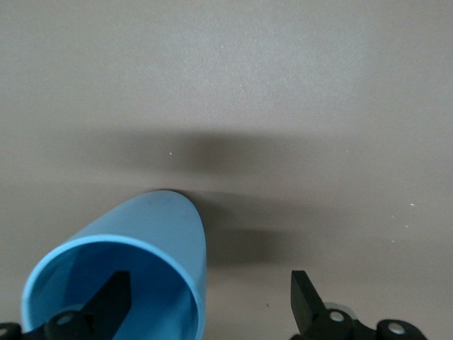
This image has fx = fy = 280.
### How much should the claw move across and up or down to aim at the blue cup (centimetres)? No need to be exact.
3 cm left / 3 cm up

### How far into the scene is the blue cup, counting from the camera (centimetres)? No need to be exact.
13 cm

